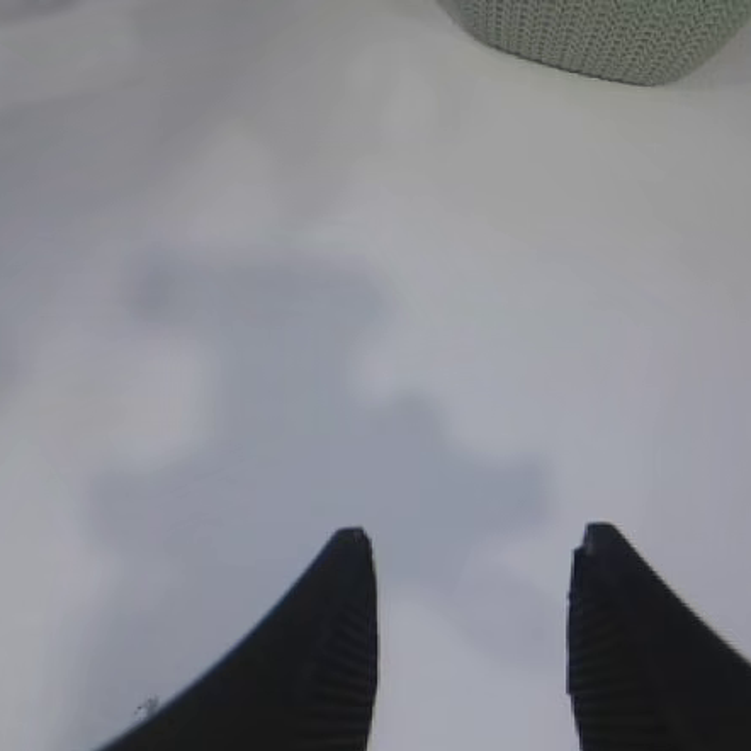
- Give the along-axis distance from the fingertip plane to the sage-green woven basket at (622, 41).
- Around 28.1 centimeters
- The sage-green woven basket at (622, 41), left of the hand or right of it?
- Right
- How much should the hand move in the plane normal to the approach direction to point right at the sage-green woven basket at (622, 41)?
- 7.1 centimeters right and 5.5 centimeters up
